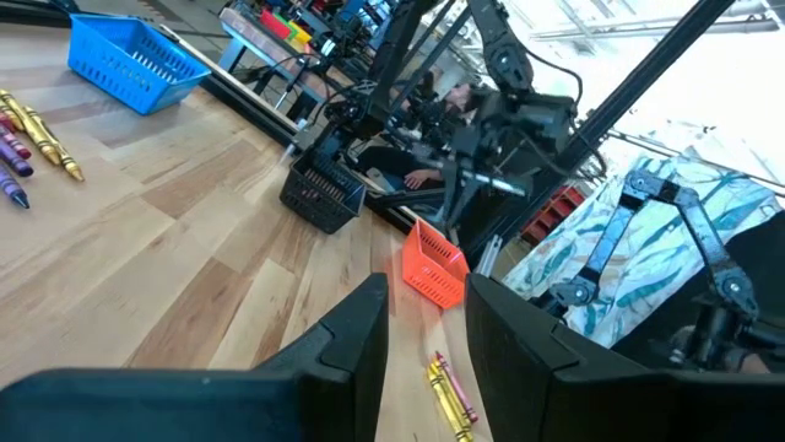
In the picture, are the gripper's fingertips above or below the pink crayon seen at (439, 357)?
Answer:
above
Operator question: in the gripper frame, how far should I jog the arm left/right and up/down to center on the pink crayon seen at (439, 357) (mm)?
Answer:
right by 42, down by 263
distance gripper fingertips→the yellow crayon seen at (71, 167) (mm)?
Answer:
356
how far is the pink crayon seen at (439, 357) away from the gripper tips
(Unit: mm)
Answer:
403
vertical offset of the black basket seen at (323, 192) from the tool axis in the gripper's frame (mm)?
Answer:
down by 85
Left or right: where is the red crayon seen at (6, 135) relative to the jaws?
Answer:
left
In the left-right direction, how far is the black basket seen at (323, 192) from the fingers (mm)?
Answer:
left by 108
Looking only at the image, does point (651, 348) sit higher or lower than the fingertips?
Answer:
lower
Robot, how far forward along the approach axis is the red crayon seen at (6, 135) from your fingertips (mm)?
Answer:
212
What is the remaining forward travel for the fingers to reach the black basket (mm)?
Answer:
413
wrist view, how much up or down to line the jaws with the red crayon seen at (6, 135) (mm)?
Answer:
up by 16
